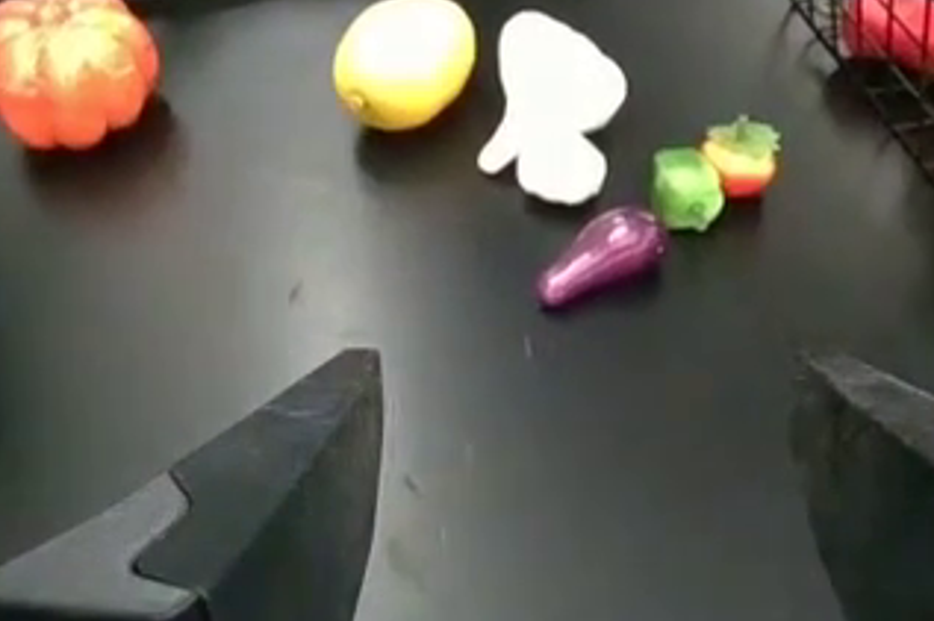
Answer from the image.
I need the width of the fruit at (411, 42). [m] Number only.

0.070

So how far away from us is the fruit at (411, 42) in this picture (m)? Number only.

0.429

